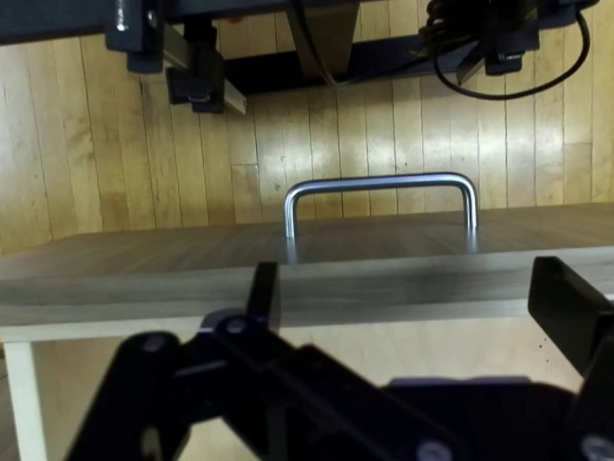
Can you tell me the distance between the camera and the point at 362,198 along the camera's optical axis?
99.2 centimetres

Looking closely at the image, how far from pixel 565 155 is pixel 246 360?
1039 millimetres

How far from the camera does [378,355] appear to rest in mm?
307

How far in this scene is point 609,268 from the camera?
188 mm

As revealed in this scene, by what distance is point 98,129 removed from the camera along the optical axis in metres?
1.000

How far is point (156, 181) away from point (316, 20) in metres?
0.603

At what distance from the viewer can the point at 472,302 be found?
19.2 cm

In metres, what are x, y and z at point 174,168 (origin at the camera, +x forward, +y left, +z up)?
(1.003, 0.282, 0.132)

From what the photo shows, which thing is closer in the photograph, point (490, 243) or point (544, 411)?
point (544, 411)

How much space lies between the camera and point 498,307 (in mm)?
192

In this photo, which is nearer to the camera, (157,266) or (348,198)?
(157,266)

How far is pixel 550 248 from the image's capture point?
0.631 feet

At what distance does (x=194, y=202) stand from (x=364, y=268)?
86.4cm

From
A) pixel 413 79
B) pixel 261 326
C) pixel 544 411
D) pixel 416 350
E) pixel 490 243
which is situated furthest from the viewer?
pixel 413 79

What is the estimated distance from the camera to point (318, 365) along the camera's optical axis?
0.092m

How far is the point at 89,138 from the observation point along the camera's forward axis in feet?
3.293

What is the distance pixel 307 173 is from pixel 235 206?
171mm

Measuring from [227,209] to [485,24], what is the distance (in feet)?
2.547

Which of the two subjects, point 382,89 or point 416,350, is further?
point 382,89

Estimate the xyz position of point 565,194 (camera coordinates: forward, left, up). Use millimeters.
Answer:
(971, -544, 75)

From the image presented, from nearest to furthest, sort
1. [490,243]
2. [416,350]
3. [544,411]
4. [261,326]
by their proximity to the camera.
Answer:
[544,411] < [261,326] < [490,243] < [416,350]

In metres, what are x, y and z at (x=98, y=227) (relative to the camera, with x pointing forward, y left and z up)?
(1.029, 0.455, 0.006)

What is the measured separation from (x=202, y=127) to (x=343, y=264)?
0.861m
